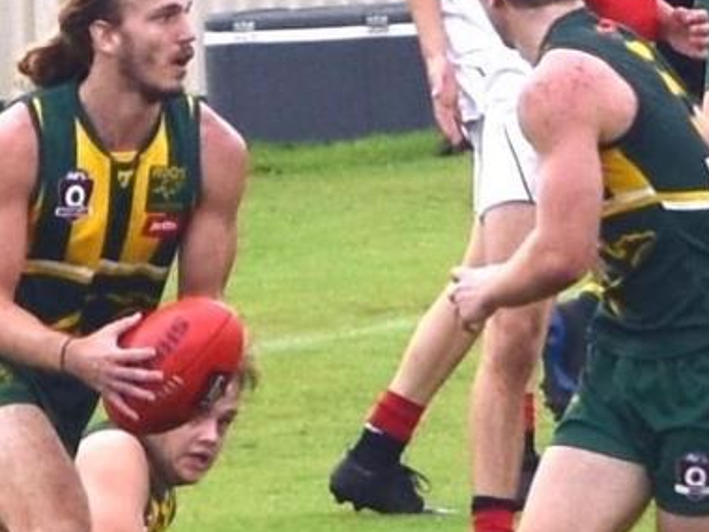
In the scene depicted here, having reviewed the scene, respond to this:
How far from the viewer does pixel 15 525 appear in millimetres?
14047

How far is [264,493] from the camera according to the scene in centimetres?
1960

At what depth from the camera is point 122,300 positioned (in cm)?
1465

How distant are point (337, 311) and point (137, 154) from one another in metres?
12.1

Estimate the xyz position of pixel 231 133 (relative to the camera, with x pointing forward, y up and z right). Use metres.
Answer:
(14.72, 0.29, -0.27)

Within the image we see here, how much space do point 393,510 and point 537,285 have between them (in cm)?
562

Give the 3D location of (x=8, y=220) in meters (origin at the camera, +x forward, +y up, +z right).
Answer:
(14.20, 0.10, -0.72)

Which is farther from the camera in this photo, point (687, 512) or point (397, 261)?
point (397, 261)

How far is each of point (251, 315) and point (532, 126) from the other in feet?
44.0

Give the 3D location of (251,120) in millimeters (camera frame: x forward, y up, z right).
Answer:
(37942, 811, -576)

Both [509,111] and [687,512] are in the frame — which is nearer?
[687,512]

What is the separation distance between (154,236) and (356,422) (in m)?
7.29

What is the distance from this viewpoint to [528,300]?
13.3 meters

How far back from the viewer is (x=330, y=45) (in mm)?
37797

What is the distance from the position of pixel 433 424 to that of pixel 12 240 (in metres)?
7.74

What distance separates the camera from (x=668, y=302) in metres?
13.4

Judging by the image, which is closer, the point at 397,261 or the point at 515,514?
the point at 515,514

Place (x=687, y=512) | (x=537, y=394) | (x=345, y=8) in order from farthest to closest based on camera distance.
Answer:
(x=345, y=8), (x=537, y=394), (x=687, y=512)

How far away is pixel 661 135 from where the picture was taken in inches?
526

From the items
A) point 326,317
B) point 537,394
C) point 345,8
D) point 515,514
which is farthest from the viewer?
point 345,8

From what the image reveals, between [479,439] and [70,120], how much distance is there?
261 cm

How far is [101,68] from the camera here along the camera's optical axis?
14.5 metres

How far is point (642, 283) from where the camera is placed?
44.1ft
